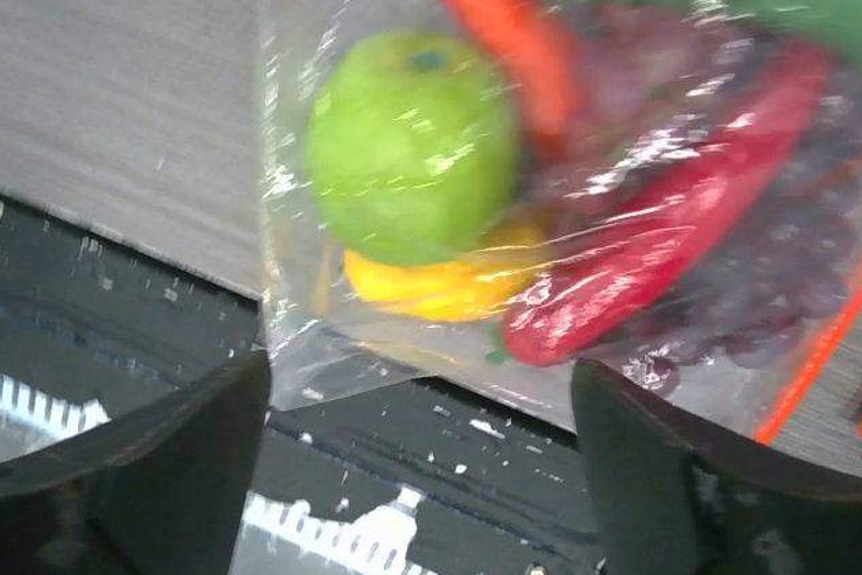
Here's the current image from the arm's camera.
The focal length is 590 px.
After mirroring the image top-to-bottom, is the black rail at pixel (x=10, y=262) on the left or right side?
left

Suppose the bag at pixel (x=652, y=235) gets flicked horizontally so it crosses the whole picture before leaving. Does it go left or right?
left

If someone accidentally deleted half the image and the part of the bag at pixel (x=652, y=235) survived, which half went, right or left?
left

